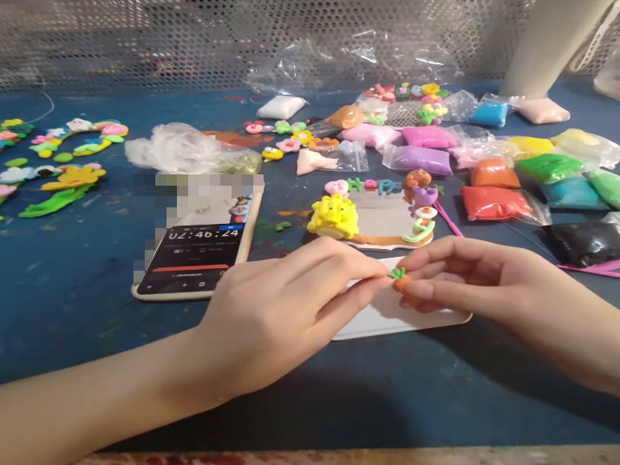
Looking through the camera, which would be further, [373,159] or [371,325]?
[373,159]

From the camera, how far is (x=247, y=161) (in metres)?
0.31

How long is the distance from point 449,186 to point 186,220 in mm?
267

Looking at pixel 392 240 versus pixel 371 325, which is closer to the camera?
pixel 371 325

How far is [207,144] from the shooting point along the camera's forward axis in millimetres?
329

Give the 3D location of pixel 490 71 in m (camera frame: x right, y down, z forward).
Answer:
(0.322, -0.383, 0.404)

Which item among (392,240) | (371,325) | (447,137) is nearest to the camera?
(371,325)

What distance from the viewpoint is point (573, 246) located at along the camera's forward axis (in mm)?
190

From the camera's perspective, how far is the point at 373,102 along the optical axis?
0.35 m

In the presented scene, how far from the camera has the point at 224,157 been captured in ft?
1.02

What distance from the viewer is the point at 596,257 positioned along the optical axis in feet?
0.59

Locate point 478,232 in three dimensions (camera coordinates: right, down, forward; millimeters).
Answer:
(156, 2, 234)

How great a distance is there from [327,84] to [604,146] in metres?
0.42

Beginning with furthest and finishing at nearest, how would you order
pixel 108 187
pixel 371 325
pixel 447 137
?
pixel 108 187
pixel 447 137
pixel 371 325

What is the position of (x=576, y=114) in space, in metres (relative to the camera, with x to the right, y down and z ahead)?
(0.398, -0.233, 0.324)

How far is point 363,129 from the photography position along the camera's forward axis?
325 millimetres

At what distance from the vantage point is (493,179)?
24.2 centimetres

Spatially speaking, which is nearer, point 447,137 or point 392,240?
point 392,240

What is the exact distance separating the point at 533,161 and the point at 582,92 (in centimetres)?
33.2

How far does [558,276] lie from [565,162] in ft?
0.57

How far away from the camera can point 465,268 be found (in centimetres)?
17.2

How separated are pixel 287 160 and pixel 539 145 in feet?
0.96

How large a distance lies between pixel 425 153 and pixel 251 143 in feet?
0.76
